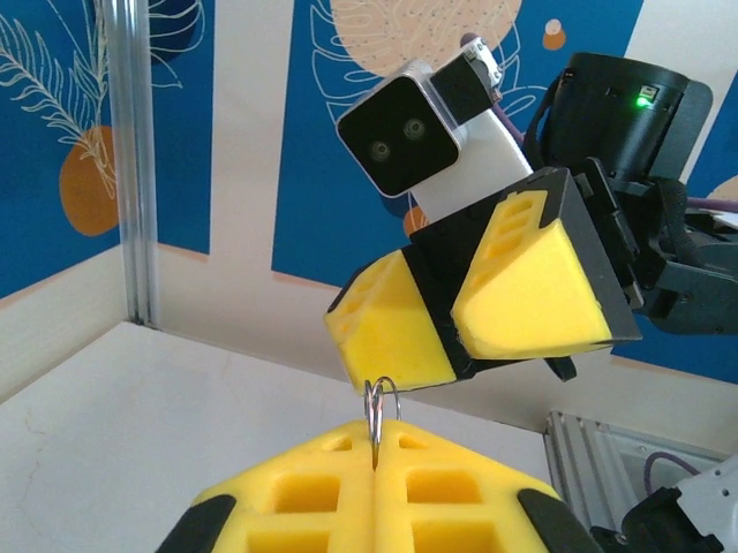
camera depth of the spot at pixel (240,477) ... 69 mm
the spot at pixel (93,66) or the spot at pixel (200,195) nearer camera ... the spot at pixel (93,66)
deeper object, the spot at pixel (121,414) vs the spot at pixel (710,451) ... the spot at pixel (710,451)
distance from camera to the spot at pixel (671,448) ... 686 mm
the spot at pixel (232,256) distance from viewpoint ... 751 mm
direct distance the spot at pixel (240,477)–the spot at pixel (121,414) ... 615 mm
